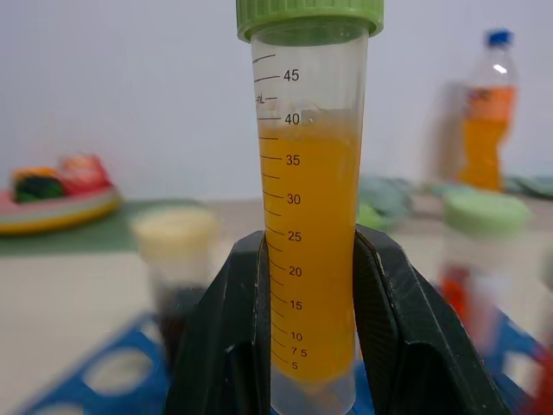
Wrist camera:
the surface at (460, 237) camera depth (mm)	159
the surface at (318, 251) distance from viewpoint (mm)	87
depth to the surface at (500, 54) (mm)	481
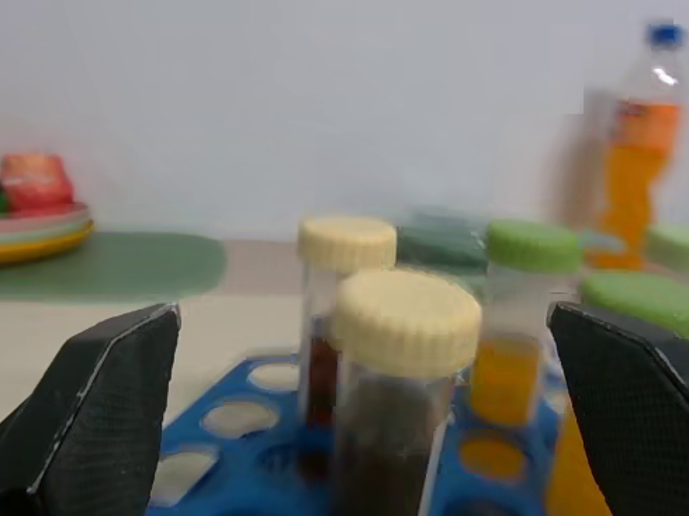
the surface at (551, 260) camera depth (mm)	200
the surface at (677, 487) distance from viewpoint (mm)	69
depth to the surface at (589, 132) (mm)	650
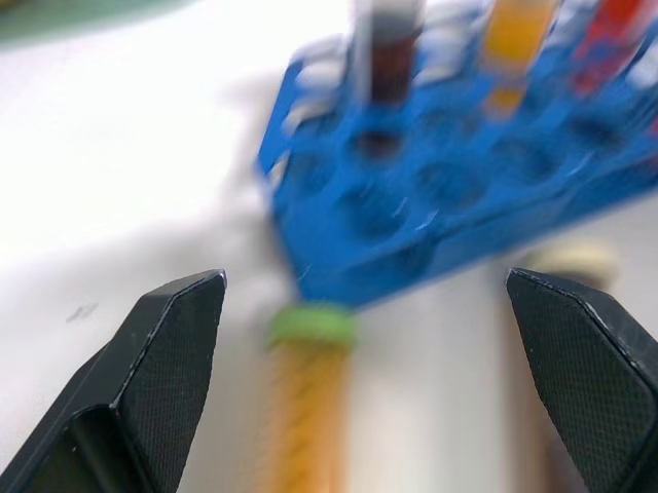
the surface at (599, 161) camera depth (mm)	174
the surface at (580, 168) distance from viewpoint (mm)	172
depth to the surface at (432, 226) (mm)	163
